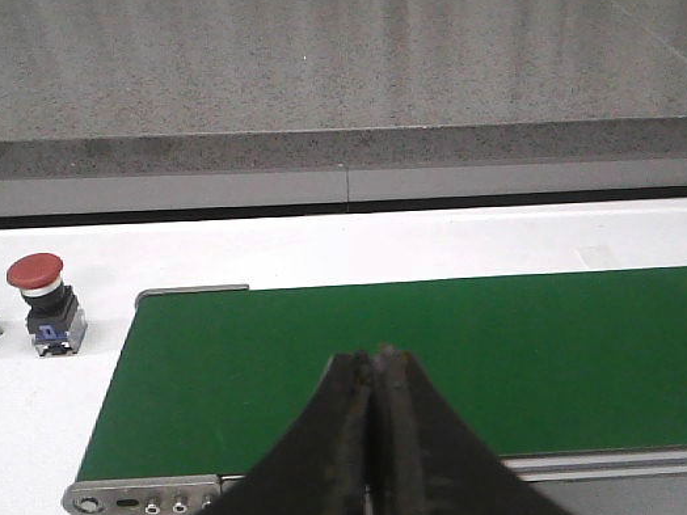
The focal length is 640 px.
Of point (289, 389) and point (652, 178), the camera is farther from point (652, 178).
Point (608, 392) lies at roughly 15 in from the camera.
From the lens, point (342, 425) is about 4 in away.
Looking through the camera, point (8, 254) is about 25 in away.
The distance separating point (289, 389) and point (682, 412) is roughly 9 in.
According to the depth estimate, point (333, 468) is 3 in from the camera.
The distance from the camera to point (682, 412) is 14 in.
